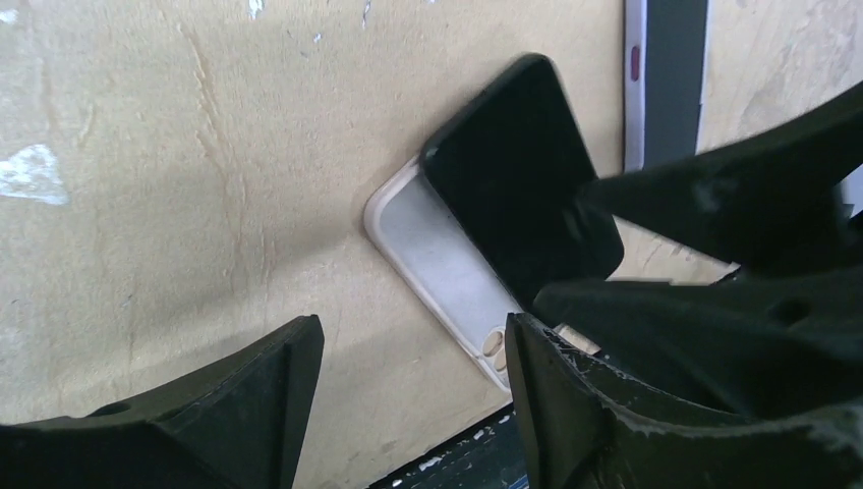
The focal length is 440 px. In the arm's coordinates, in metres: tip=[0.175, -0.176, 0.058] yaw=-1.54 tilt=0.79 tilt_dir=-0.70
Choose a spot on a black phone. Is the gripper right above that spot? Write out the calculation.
Black phone: at (505, 160)
Spot straight below the gripper: (350, 278)
Gap right in the image ≈ 0.072 m
Gap up in the image ≈ 0.049 m
Image right, in the arm's axes = (cos(yaw), sin(yaw)) = (cos(-1.54), sin(-1.54)) = (0.031, -1.000)
Image up, in the arm's axes = (-sin(yaw), cos(yaw)) = (1.000, 0.031)
Move = gap right * image right + gap up * image up = 0.072 * (0.031, -1.000) + 0.049 * (1.000, 0.031) = (0.051, -0.070) m
New position = tip + move = (0.175, -0.176) + (0.051, -0.070) = (0.226, -0.246) m
Distance to move = sqrt(0.051^2 + (-0.070)^2) = 0.087 m
Lined up (within 0.02 m)? 0.087 >= 0.02, so no
